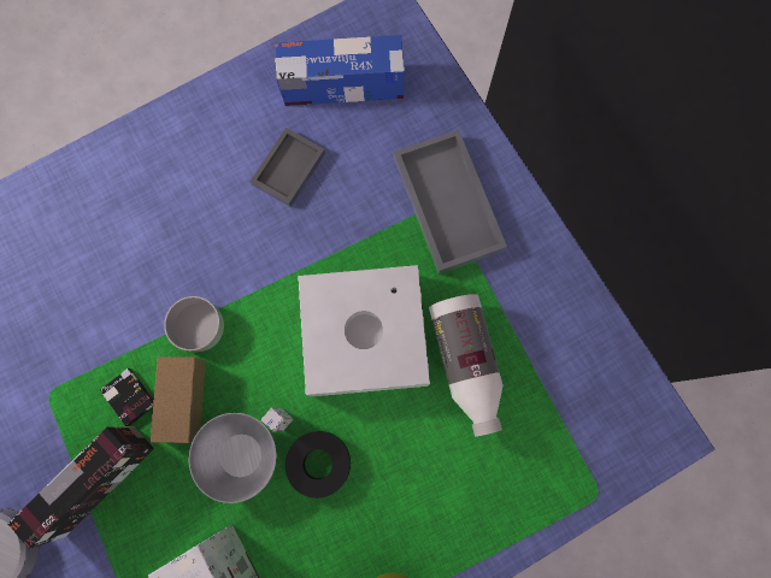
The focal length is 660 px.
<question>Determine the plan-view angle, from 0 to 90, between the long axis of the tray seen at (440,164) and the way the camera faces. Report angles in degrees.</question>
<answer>16 degrees</answer>
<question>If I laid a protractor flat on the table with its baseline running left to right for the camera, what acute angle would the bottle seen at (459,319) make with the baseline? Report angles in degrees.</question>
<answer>76 degrees</answer>
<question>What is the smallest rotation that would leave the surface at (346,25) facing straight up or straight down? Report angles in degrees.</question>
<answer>0 degrees</answer>
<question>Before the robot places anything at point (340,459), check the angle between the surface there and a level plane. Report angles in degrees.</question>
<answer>0 degrees</answer>
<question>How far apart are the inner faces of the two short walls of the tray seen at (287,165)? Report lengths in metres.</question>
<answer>0.069 metres</answer>
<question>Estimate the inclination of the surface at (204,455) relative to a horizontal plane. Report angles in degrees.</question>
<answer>56 degrees</answer>
